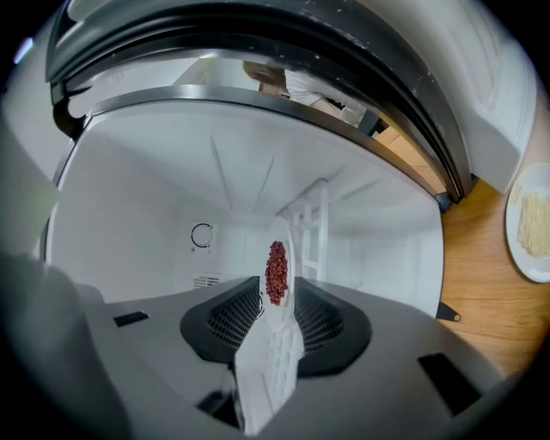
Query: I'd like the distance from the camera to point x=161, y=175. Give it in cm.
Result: 10.1 cm
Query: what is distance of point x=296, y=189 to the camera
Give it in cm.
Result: 12.6 cm
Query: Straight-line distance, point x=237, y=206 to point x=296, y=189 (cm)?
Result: 10.1 cm
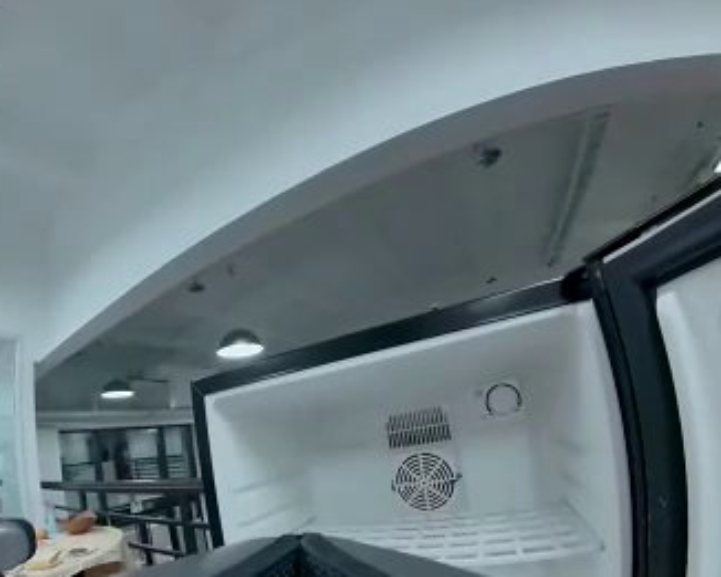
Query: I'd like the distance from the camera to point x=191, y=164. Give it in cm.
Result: 180.9 cm
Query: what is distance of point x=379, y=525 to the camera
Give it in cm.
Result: 38.9 cm
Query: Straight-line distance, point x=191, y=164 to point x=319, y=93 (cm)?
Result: 82.9 cm
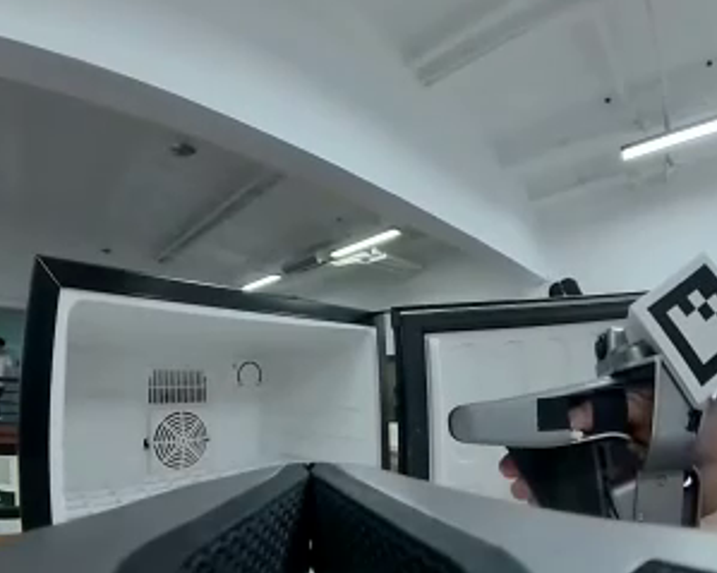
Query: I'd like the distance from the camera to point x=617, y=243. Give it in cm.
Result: 405.1 cm
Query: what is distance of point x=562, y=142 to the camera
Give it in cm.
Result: 370.2 cm
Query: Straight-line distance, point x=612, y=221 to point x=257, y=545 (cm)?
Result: 521.0 cm
